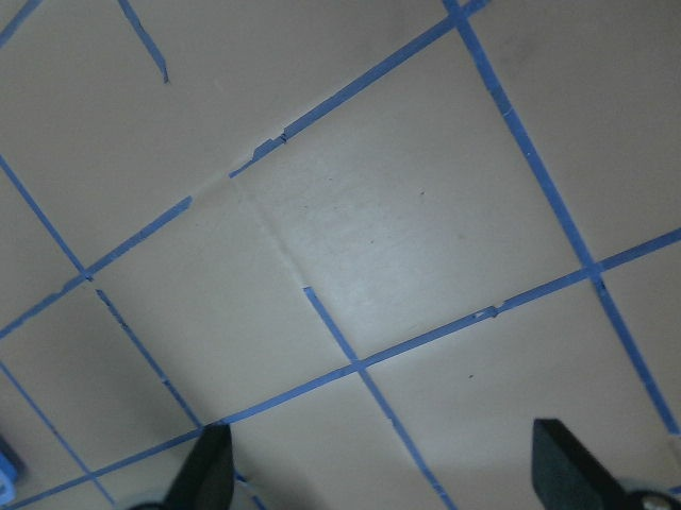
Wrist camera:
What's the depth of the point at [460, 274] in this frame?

about 461 mm

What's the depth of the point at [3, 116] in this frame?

about 534 mm

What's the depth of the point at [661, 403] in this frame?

about 455 mm

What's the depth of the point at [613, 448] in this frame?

about 485 mm

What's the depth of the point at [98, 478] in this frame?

about 722 mm

